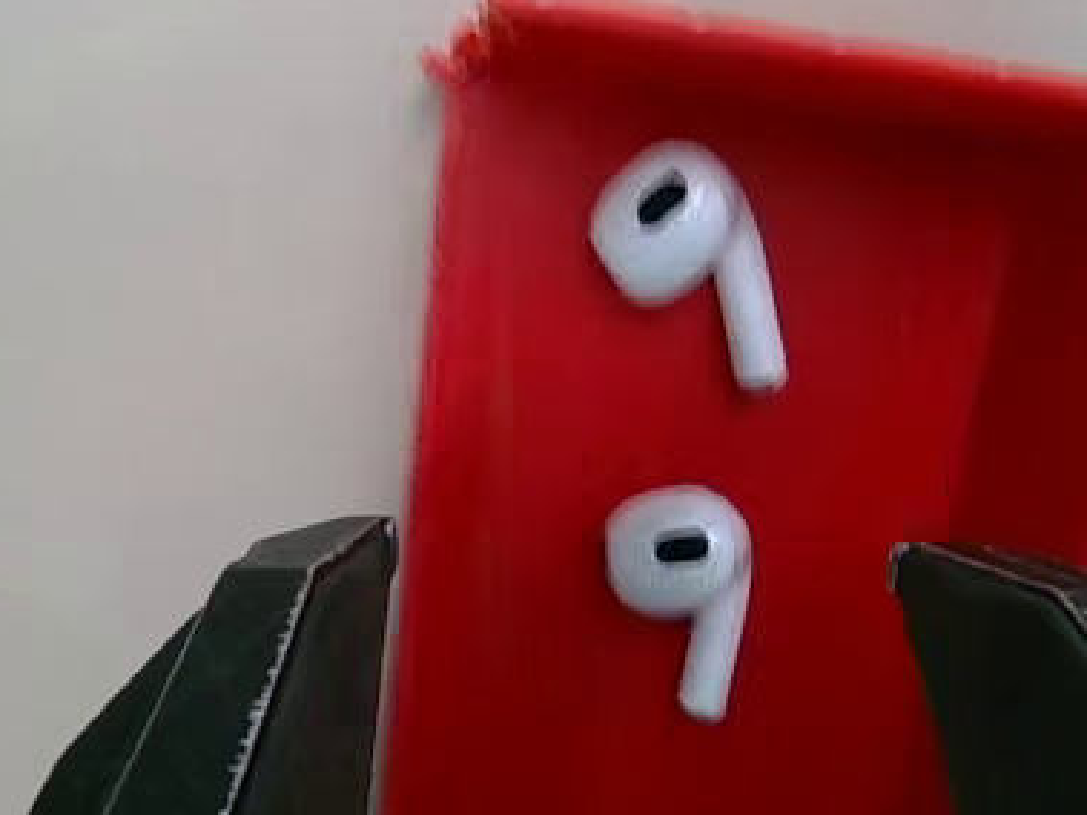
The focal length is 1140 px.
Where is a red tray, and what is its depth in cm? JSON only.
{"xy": [947, 210], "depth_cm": 12.9}
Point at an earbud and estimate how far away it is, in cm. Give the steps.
Pixel: (675, 222)
Edge pixels: (633, 162), (769, 388)
Size in the image = √((769 − 633)² + (388 − 162)²) = 264 px
Physical size ≈ 2.9 cm
Distance from the camera = focal length × physical size / size in the image = 1140 × 2.9 / 264 = 12.5 cm
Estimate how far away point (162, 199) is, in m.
0.124
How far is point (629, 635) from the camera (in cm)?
13.8
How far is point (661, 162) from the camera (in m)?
0.120
